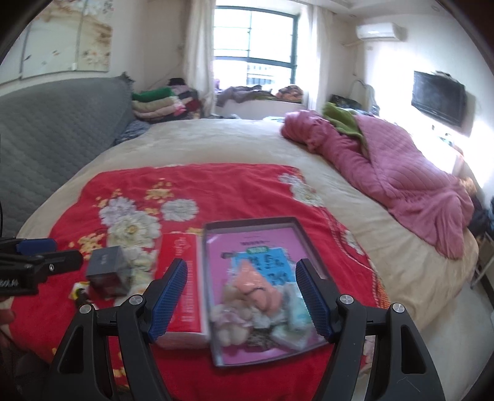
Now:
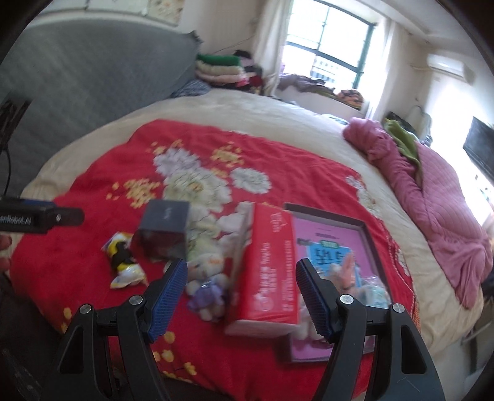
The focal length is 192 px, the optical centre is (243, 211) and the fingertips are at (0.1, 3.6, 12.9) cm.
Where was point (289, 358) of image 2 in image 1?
[215, 364]
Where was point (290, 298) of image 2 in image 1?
[190, 310]
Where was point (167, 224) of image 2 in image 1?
[104, 268]
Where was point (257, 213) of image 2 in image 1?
[164, 243]
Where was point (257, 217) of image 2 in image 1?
[163, 245]
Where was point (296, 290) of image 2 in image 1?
[199, 302]
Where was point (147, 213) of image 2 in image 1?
[90, 263]
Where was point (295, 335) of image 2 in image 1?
[219, 342]
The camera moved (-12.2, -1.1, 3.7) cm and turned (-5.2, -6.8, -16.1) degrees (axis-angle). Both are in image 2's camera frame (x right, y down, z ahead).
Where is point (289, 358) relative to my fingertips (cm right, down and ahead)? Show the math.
Same point in image 1: (215, 364)
Lens distortion: too large to triangulate
Depth ≈ 18.0 cm
Right of the camera ≈ 5.7 cm
Down from the camera ≈ 18.3 cm
Offset = (right, down, depth) − fingertips = (5.7, 18.3, 18.0) − (0.1, 3.6, 12.9) = (5.6, 14.7, 5.1) cm
Between the fingers? no
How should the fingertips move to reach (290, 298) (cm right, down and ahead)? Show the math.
Same point in image 1: (190, 310)
Lens distortion: too large to triangulate
Depth ≈ 19.2 cm
Right of the camera ≈ 5.2 cm
Down from the camera ≈ 9.7 cm
Offset = (right, down, depth) − fingertips = (5.2, 9.7, 19.2) − (0.1, 3.6, 12.9) = (5.1, 6.1, 6.3) cm
Between the fingers? no
